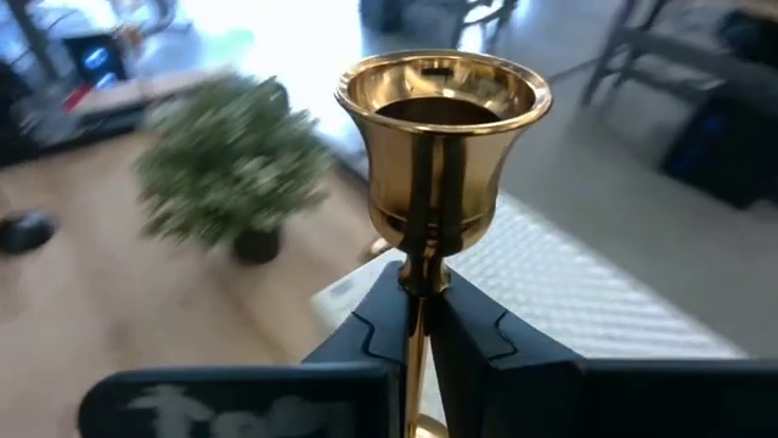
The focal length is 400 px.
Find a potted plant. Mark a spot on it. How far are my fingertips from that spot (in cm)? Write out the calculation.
Where the fingertips would meet: pixel (425, 285), depth ≈ 10.9 cm
Potted plant: pixel (234, 166), depth ≈ 34.6 cm
Forward = object depth − fingertip depth = 34.6 − 10.9 = 23.7 cm
Right of the fingertips ≈ -14.4 cm
Down from the fingertips ≈ -6.4 cm
Distance = √(forward² + right² + down²) = √(23.7² + (-14.4)² + (-6.4)²) = 28.5 cm
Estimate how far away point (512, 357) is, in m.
0.060
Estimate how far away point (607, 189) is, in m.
2.248
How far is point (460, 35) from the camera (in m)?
3.388
